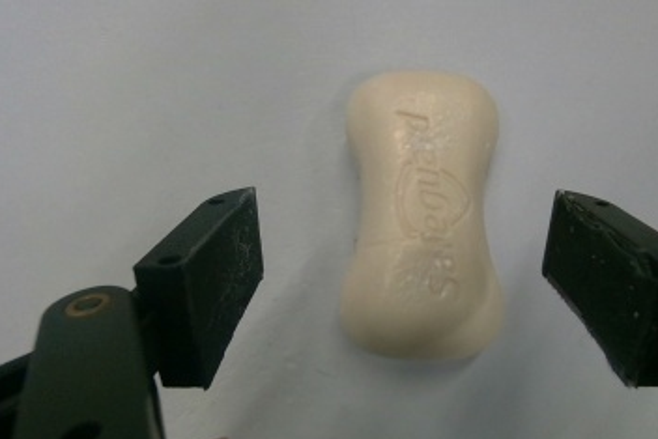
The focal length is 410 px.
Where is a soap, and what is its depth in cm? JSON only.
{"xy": [423, 299], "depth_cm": 11.6}
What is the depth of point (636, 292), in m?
0.074
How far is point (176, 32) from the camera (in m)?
0.159
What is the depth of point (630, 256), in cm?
7.6
